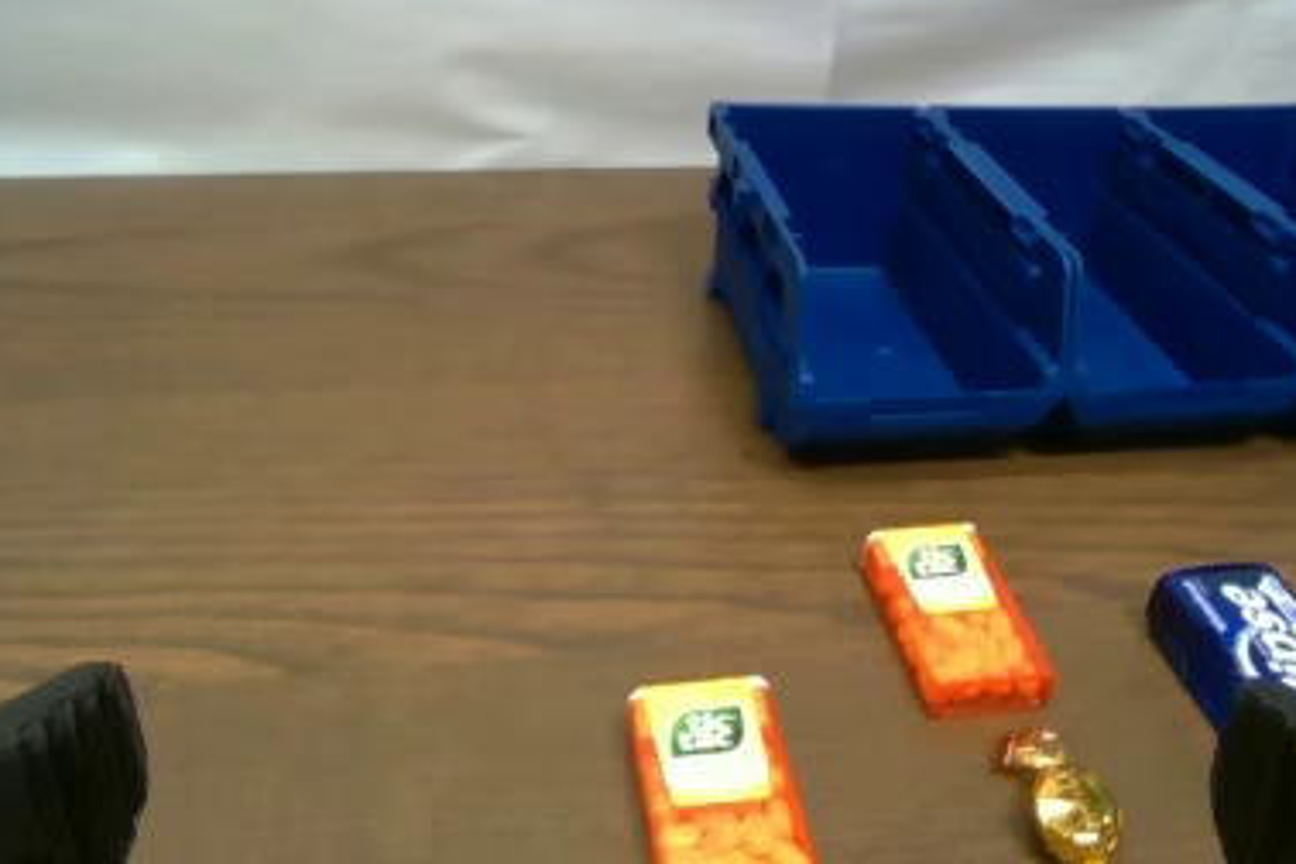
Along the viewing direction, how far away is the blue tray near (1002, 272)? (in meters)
0.420 m.
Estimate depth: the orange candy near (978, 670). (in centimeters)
31.5 cm.
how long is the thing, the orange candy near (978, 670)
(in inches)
2.4 in.
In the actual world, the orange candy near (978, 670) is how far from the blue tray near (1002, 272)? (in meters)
0.164 m.
